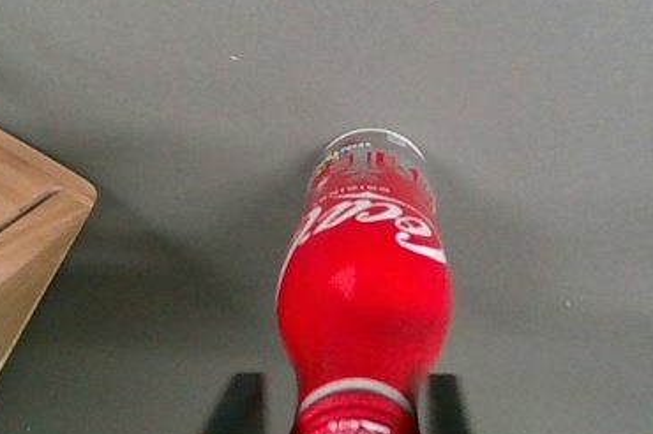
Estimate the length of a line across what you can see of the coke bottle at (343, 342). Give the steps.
True size ≈ 4.3 cm
Endpoints: (283, 342), (443, 342)
Size in pixels = 443 − 283 = 160 px
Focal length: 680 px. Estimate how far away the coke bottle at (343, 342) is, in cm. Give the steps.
Distance = focal length × true size / size in pixels = 680 × 4.3 / 160 = 18.3 cm
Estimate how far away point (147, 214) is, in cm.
30.7
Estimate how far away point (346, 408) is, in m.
0.14
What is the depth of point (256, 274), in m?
0.32
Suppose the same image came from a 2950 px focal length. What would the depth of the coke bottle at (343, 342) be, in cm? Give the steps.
Distance = focal length × true size / size in pixels = 2950 × 4.3 / 160 = 79.3 cm
